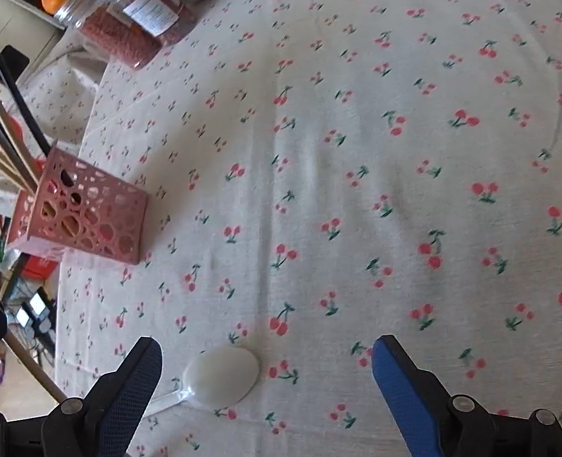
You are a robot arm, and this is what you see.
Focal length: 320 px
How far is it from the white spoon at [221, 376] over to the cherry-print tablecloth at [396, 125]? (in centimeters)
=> 17.8 centimeters.
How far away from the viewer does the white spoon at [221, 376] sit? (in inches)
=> 6.8 inches.
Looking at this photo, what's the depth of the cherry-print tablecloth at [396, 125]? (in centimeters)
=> 16.8 centimeters.
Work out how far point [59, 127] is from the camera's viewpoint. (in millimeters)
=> 534 millimeters.
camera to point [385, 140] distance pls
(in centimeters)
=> 16.9 centimeters.
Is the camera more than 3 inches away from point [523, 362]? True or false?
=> True.
